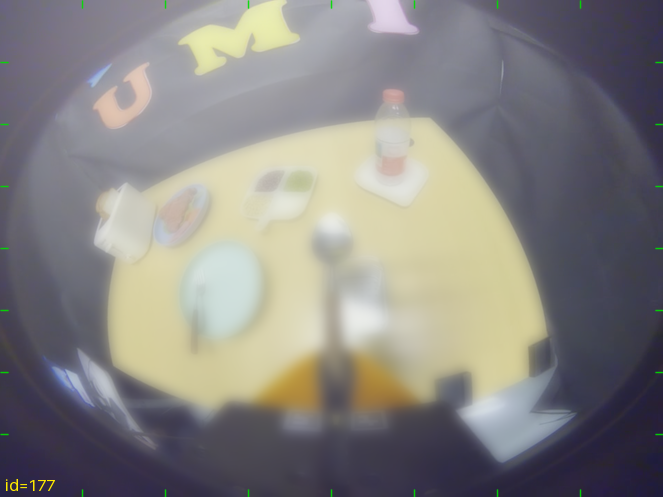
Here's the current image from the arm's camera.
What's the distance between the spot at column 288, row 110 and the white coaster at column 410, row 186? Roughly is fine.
~20 inches
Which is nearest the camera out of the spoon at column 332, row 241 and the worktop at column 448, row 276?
The spoon is closer to the camera.
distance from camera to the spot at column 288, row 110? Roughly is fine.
Its depth is about 23 inches.
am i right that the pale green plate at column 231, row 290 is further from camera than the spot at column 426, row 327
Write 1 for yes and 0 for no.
1
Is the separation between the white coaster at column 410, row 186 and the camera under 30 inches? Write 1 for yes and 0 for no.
1
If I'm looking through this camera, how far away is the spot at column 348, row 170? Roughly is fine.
The camera is 19 inches from the spot at column 348, row 170.
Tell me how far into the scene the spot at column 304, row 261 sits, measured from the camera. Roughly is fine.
Looks like 15 inches.
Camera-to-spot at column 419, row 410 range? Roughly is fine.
Depth: 2 inches.
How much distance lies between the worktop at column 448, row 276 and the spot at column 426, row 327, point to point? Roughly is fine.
Just about 4 inches.
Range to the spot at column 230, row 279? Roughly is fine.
15 inches from the camera.
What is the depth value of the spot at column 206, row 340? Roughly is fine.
13 inches, roughly.
